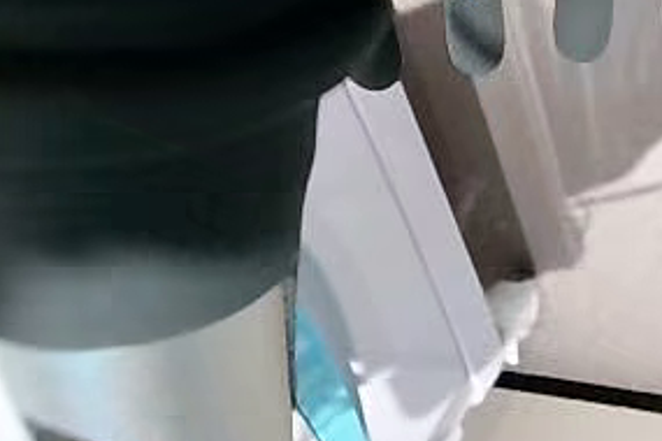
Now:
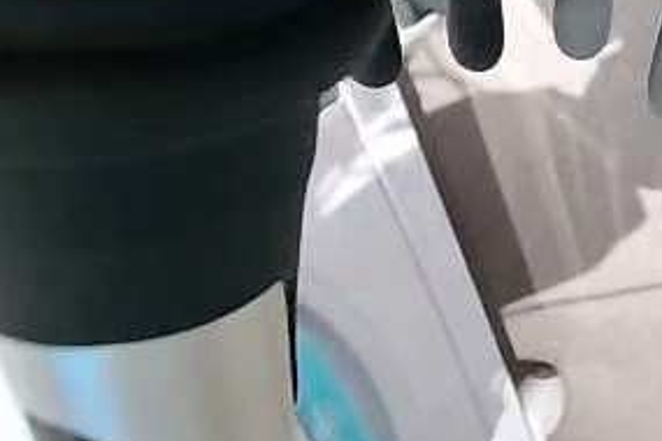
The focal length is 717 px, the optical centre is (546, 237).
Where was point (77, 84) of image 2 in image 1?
on the gripper
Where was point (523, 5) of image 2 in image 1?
out of view
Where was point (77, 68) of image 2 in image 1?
on the gripper
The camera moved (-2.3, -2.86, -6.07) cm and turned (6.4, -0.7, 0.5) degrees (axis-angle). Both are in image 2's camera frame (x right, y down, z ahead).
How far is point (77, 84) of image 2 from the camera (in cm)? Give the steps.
In image 1: it moves with the camera, so can't triangulate
Depth by eye ≈ 4.8 cm
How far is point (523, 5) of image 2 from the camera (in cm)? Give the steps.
In image 1: out of view, so can't triangulate
Depth by eye ≈ 81.6 cm
